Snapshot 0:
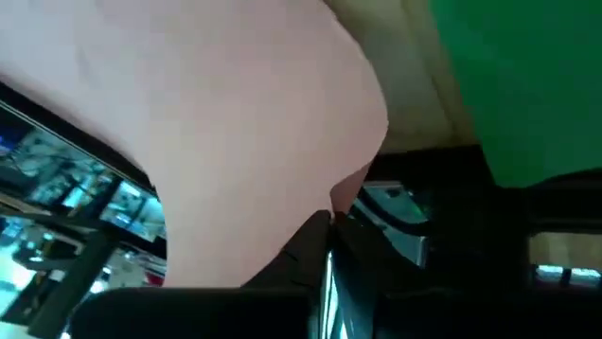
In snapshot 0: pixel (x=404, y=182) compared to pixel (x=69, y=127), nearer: Pixel (x=404, y=182).
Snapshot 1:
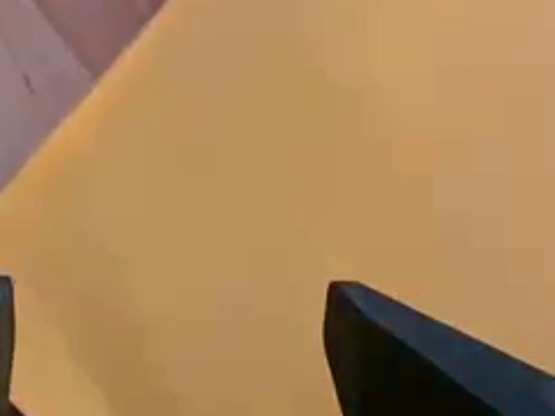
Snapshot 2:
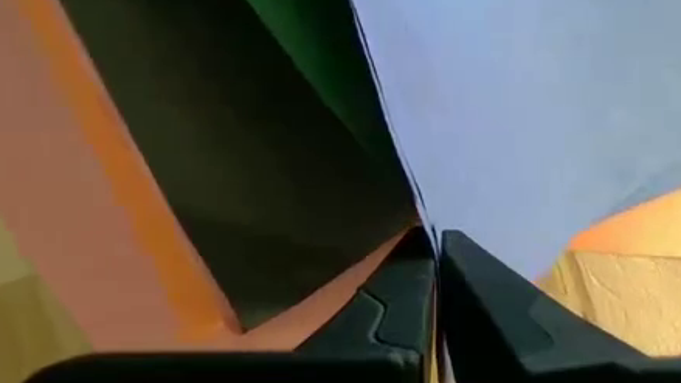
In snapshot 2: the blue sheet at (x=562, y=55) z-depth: 206 millimetres.
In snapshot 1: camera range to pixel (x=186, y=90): 197 millimetres.
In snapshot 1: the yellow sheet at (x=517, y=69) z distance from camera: 196 millimetres.
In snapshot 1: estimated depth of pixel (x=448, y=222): 184 millimetres.
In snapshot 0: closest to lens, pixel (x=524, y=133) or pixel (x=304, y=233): Pixel (x=304, y=233).
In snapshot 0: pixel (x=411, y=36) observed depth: 137 millimetres.
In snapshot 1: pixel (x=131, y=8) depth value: 207 millimetres.
